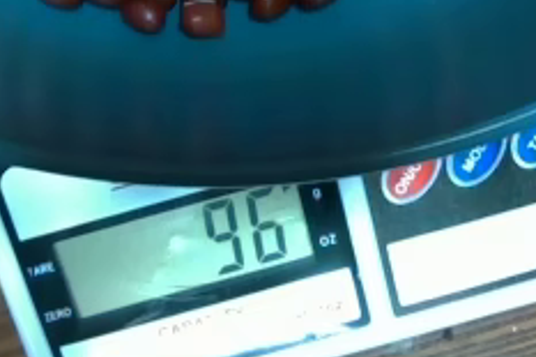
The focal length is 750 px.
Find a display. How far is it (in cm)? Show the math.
Location: (233, 236)
Opposite edges: (68, 282), (305, 215)
Size in pixels = sqrt((305 - 68)**2 + (282 - 215)**2) = 246 px
True size ~ 5.2 cm
Distance = focal length * true size / size in pixels = 750 * 5.2 / 246 = 15.9 cm
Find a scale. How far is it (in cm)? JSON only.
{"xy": [187, 289], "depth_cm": 16.0}
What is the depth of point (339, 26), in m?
0.119
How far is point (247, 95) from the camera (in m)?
0.102
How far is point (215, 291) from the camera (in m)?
0.160
